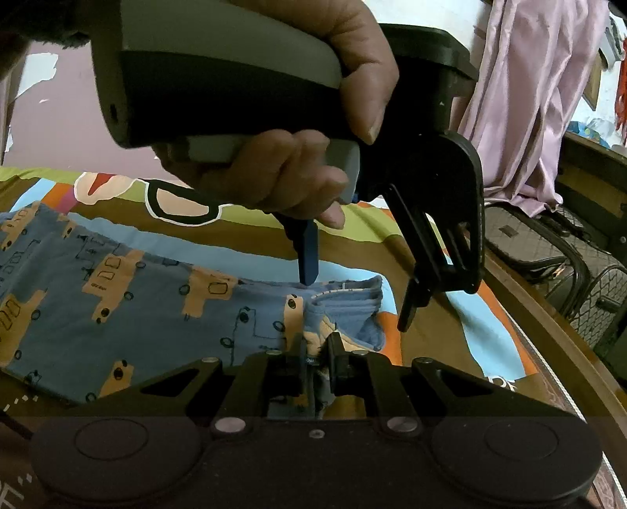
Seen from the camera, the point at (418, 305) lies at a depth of 16.9 cm.
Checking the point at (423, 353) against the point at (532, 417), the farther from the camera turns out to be the point at (423, 353).
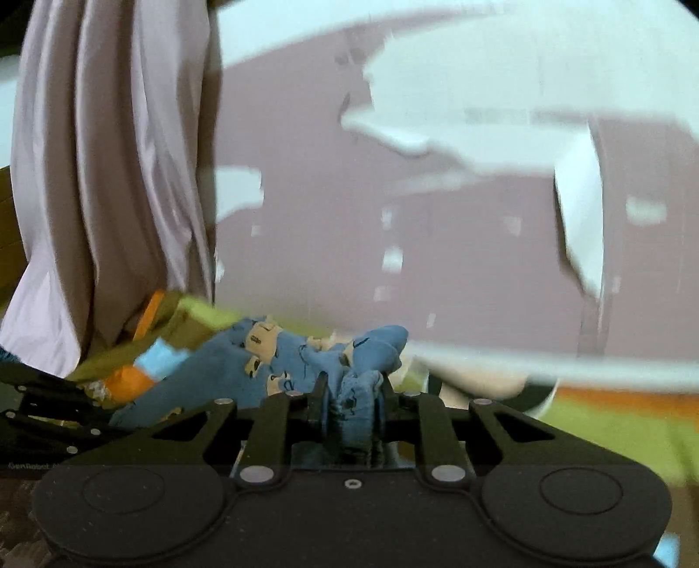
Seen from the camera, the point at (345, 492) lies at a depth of 5.1 cm.
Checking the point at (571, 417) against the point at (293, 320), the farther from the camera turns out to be the point at (293, 320).
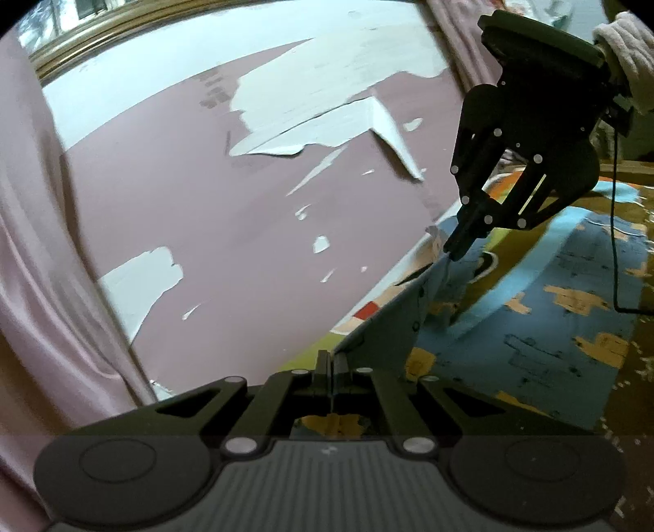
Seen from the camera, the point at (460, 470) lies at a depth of 4.7 cm.
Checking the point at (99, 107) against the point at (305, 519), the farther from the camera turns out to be the point at (99, 107).
